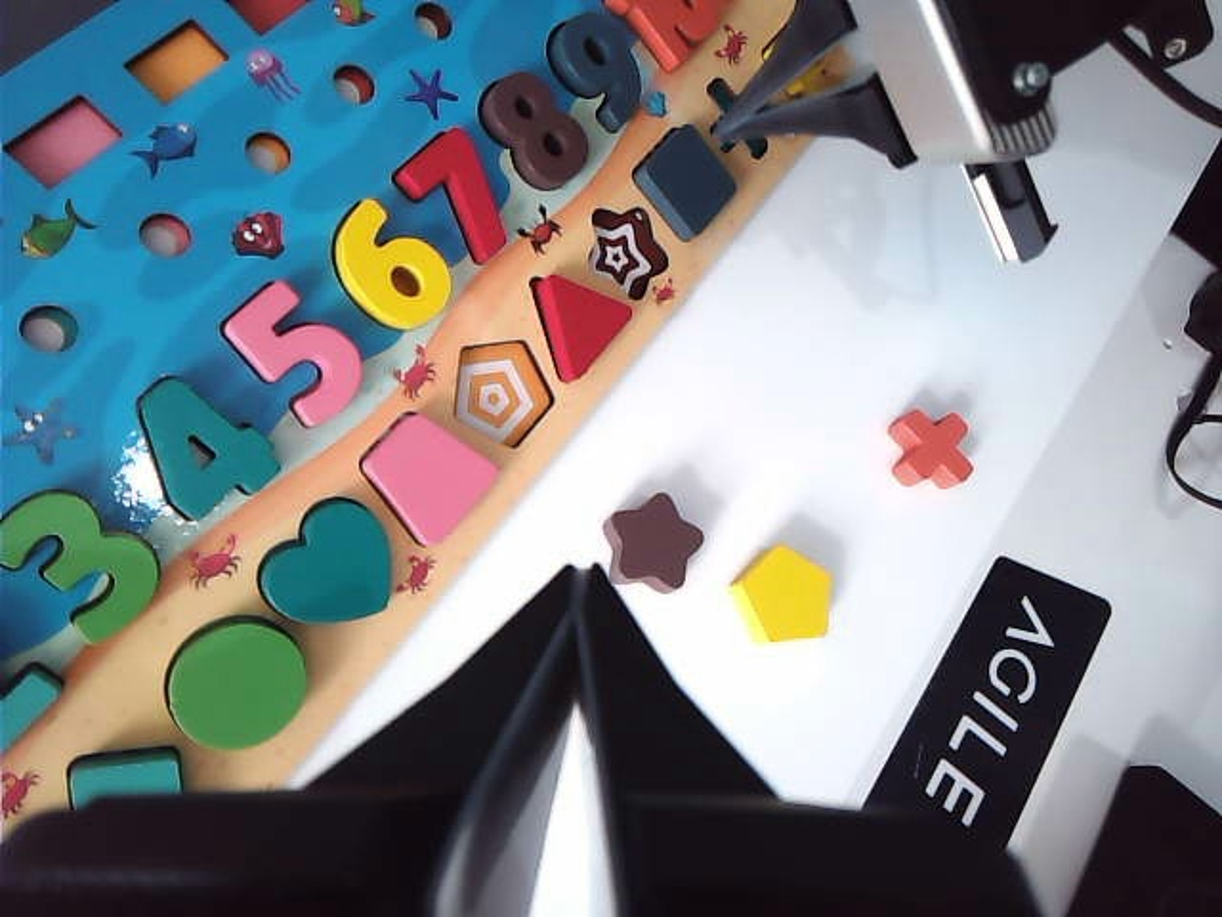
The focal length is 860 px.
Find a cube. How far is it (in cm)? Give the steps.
Position in the image: (684, 184)
Edge pixels: (657, 145), (713, 217)
Span in pixels = √((713 − 657)² + (217 − 145)²) = 91 px
True span ≈ 3.4 cm
Depth = focal length × true span ÷ span in pixels = 860 × 3.4 ÷ 91 = 32.1 cm
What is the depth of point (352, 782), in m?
0.083
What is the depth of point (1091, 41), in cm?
19.1
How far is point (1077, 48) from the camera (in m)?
0.190
